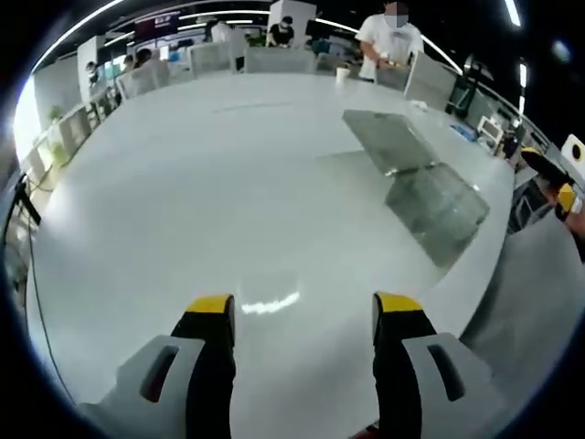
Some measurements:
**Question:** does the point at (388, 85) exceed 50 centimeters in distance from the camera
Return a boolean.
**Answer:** True

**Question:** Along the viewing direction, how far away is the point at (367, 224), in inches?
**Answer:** 8.2 inches.

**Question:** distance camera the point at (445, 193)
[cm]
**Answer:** 19.2 centimeters.

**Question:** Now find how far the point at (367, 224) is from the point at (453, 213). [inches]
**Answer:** 4.6 inches.

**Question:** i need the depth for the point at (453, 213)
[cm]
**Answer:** 18.4 centimeters.

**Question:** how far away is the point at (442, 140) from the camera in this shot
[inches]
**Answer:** 20.3 inches.

